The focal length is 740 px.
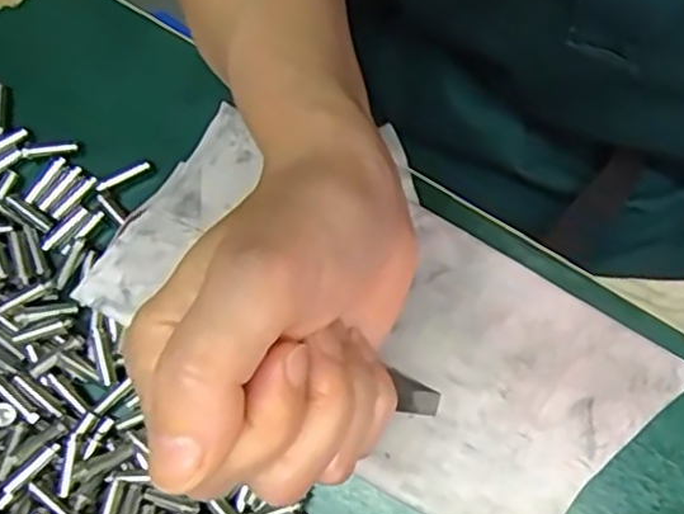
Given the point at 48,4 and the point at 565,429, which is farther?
the point at 48,4

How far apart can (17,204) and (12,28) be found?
0.074 meters

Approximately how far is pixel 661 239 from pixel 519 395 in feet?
0.548

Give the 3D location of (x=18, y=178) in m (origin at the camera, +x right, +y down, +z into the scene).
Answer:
(-0.119, -0.028, 0.289)

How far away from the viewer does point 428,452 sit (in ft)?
0.823

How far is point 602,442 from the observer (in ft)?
0.798

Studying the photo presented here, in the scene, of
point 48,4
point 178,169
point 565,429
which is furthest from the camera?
point 48,4

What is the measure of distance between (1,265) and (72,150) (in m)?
0.049

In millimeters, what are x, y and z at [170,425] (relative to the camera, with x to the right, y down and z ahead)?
(-35, 35, 154)

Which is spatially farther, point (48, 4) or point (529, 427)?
point (48, 4)

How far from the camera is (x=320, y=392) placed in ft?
0.588

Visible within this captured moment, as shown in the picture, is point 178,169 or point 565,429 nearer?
point 565,429

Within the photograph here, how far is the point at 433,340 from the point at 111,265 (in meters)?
0.115

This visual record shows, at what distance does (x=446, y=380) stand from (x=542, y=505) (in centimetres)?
5.3

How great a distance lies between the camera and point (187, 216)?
0.899 ft

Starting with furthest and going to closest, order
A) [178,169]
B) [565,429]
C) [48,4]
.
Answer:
[48,4] > [178,169] > [565,429]

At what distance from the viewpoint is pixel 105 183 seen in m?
0.282

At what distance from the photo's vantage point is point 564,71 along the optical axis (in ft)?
0.894

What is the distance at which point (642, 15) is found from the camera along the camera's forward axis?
0.687 feet

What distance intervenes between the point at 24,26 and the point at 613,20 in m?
0.222

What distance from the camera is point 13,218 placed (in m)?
0.284

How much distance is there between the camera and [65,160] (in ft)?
0.943

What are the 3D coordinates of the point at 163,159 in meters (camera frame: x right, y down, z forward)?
(-0.066, -0.035, 0.285)
